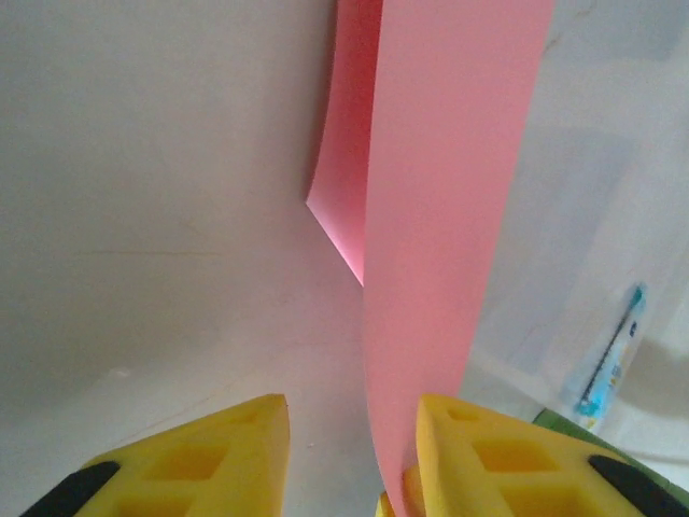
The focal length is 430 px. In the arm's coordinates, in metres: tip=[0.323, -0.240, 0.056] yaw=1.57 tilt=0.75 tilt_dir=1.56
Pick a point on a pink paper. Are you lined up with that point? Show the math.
Pink paper: pixel (458, 61)
Spot straight below the gripper: (260, 340)
Error right in the image ~ 0.076 m
Error up in the image ~ 0.069 m
Image right, in the arm's axes = (cos(yaw), sin(yaw)) = (cos(1.57), sin(1.57)) = (0.001, 1.000)
Image up, in the arm's axes = (-sin(yaw), cos(yaw)) = (-1.000, 0.001)
Move = error right * image right + error up * image up = 0.076 * (0.001, 1.000) + 0.069 * (-1.000, 0.001) = (-0.069, 0.076) m
Target = tip + move = (0.323, -0.240) + (-0.069, 0.076) = (0.254, -0.164) m
Distance to move = sqrt((-0.069)**2 + 0.076**2) = 0.103 m
Lined up (within 0.02 m)? 0.103 >= 0.02, so no
